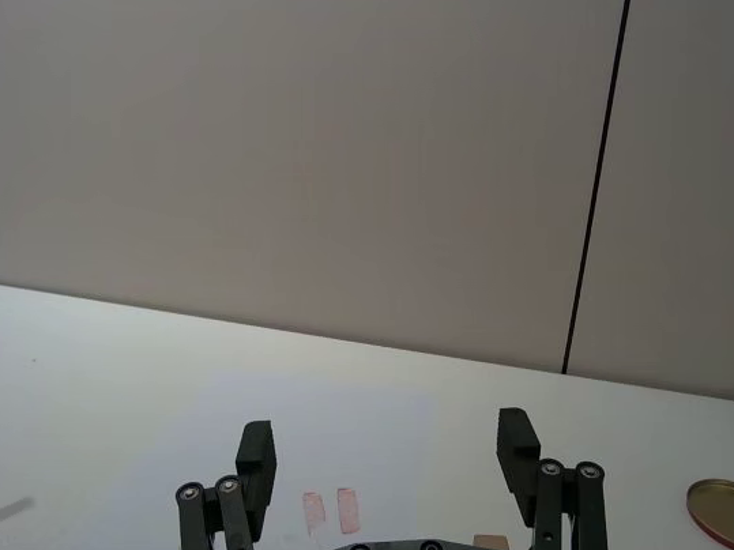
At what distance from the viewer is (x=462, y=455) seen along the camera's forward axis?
444 millimetres

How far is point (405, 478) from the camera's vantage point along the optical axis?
421 mm

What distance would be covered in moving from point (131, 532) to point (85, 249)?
416 millimetres

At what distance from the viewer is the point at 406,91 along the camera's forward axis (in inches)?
20.51

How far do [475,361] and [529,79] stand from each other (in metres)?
0.285

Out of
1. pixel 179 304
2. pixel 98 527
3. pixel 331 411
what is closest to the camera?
pixel 98 527

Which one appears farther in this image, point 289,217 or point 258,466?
point 289,217

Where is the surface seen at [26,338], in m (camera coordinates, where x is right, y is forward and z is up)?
(-0.358, 0.562, -0.067)

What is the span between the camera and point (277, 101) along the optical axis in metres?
0.555

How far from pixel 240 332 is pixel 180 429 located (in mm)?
161

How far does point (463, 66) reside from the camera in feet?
1.648

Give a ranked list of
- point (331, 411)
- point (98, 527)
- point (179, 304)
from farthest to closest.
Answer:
point (179, 304)
point (331, 411)
point (98, 527)

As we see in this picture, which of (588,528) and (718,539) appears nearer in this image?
(588,528)

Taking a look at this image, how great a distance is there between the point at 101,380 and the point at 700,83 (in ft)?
1.967

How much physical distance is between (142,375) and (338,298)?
0.213 meters

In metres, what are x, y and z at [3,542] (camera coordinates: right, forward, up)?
(-0.240, 0.348, -0.177)

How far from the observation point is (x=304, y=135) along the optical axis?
21.95 inches

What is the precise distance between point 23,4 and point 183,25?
19.0 cm

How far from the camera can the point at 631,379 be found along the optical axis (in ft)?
1.751

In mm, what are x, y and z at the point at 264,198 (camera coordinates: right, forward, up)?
(-111, 587, 83)

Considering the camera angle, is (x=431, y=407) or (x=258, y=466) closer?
(x=258, y=466)

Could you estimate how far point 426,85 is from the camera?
1.689 ft

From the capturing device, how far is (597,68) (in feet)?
1.560
